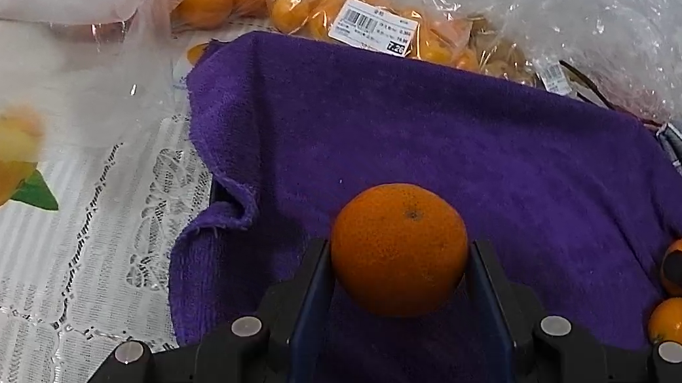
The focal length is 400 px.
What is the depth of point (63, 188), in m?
0.13
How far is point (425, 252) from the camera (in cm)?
10.6
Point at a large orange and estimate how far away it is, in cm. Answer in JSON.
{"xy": [397, 241], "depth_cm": 10.6}
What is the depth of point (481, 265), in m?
0.10
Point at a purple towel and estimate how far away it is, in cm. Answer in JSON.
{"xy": [578, 200], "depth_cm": 25.0}
